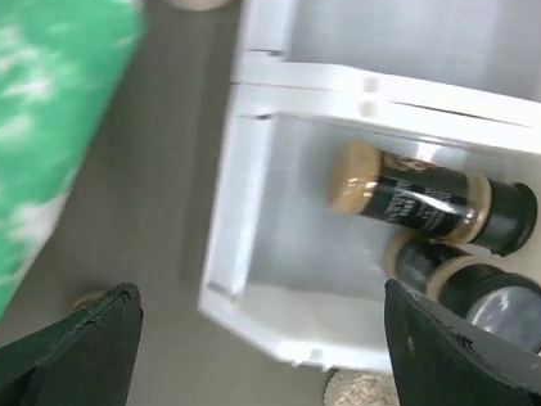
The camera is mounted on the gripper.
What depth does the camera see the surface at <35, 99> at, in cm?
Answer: 22.9
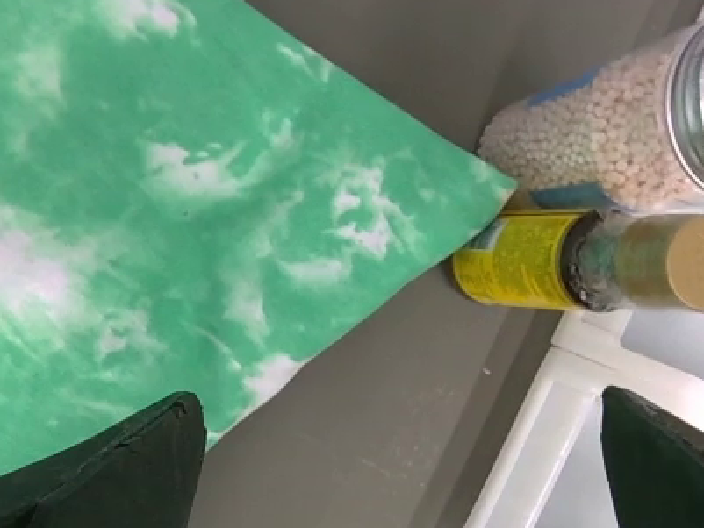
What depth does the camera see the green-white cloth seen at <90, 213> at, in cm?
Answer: 26.6
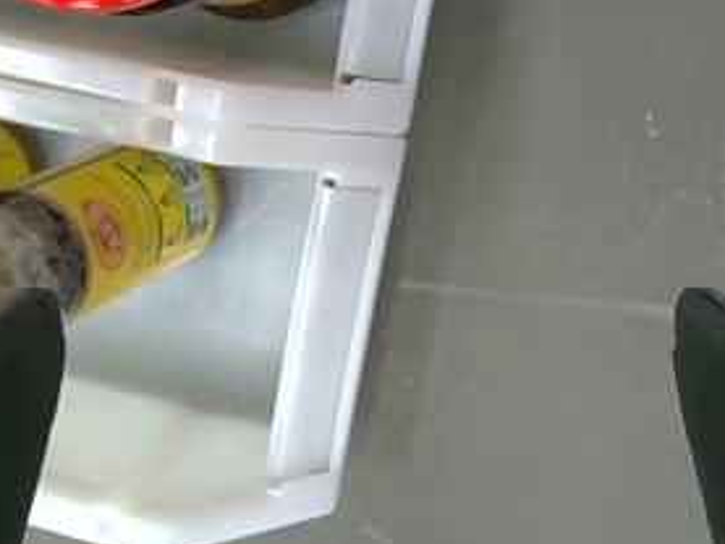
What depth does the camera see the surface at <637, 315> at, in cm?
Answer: 32.9
